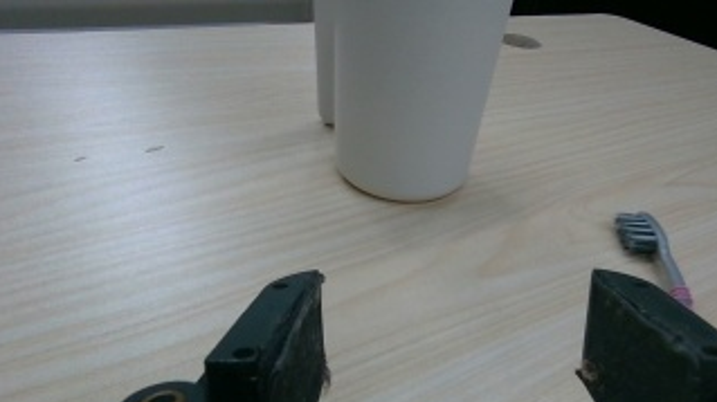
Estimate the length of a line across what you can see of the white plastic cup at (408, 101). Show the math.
True span ~ 6.6 cm
Edge pixels: (336, 101), (484, 101)
Span in pixels = 484 - 336 = 148 px
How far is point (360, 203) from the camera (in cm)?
23.3
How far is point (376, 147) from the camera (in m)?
0.220
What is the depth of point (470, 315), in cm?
18.6
